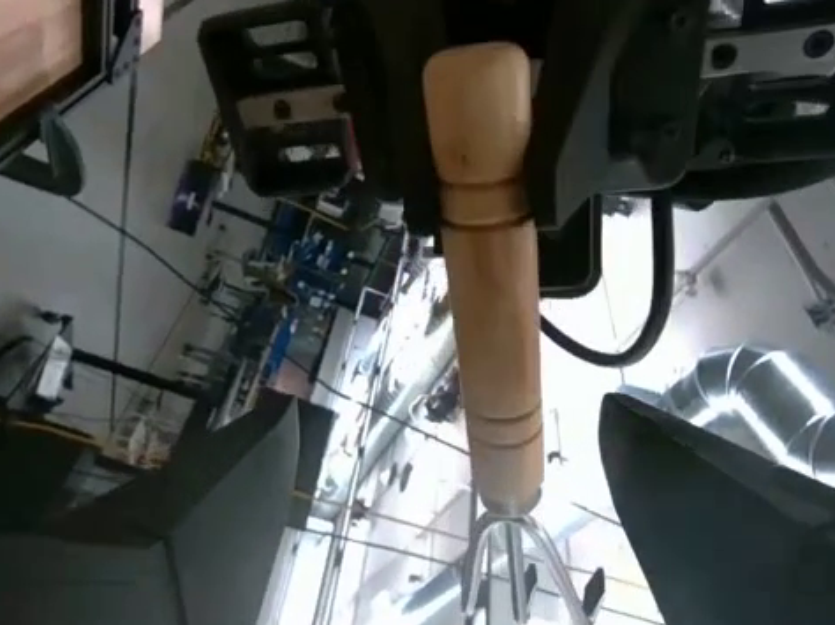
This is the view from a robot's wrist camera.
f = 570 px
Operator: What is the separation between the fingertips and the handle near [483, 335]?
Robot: 1.7 cm
